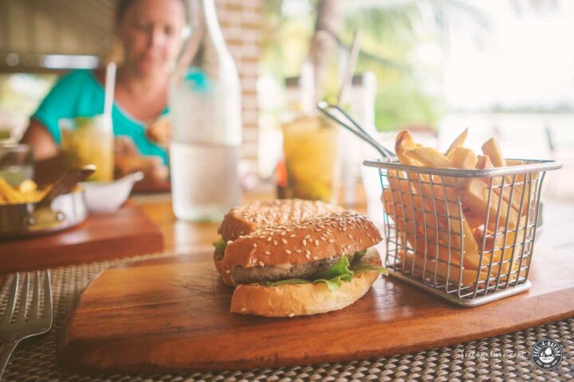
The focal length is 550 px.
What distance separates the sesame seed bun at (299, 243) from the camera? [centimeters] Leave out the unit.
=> 34.6
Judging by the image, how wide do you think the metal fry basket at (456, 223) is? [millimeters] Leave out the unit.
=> 99
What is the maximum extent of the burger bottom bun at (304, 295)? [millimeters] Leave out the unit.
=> 89
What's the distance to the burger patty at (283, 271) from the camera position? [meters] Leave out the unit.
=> 0.350
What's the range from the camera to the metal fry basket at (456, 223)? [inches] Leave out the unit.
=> 13.3
